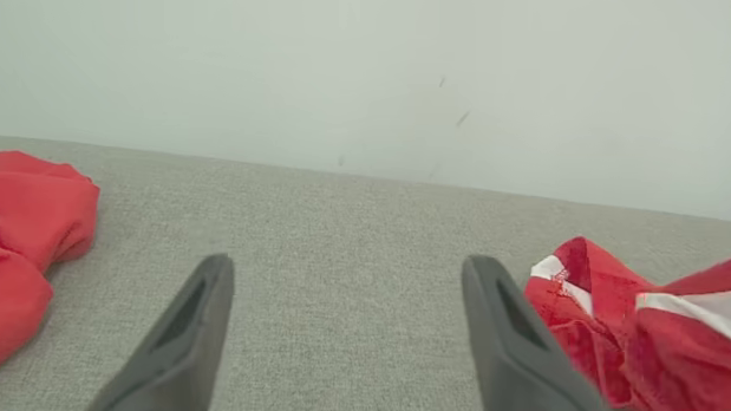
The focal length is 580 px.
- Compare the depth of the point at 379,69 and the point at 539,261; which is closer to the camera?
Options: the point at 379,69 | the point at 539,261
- the point at 539,261
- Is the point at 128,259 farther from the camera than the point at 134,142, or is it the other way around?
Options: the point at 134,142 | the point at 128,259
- the point at 134,142
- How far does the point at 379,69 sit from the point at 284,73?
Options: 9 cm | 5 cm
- 9 cm
